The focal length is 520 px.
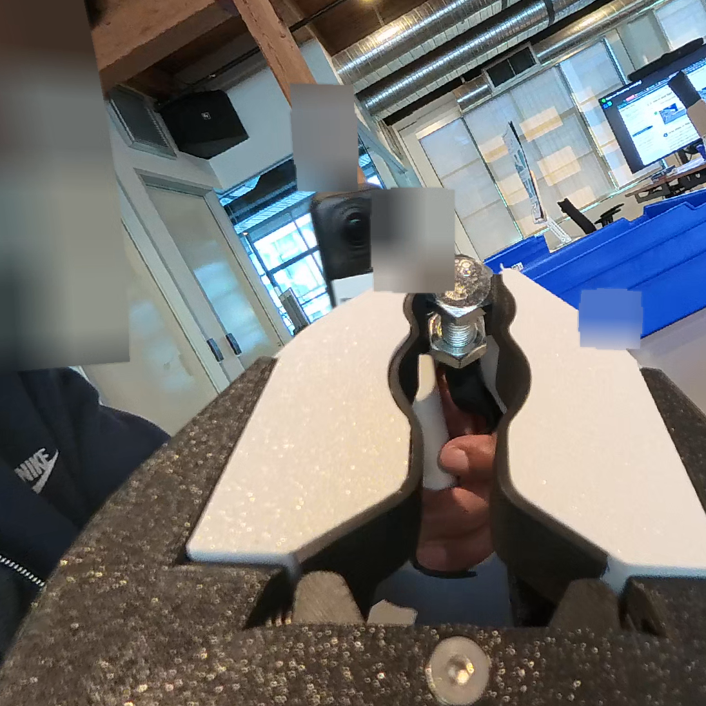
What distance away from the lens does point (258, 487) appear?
0.077 m

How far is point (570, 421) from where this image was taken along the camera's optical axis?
0.079 meters

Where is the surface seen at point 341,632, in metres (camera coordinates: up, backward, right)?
(-0.028, -0.056, 0.000)

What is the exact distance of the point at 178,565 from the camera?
2.75 inches

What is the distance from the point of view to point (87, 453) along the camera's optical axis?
446 millimetres

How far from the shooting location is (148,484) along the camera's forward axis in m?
0.080

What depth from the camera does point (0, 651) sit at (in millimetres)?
348

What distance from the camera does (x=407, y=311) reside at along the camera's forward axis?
0.109m

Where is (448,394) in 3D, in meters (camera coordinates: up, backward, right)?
(-0.018, -0.240, 0.048)

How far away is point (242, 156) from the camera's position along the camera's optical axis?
15.290 feet

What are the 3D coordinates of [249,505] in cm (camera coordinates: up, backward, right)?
(-1.9, -7.5, -1.2)

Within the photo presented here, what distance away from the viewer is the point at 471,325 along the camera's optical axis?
0.132 metres
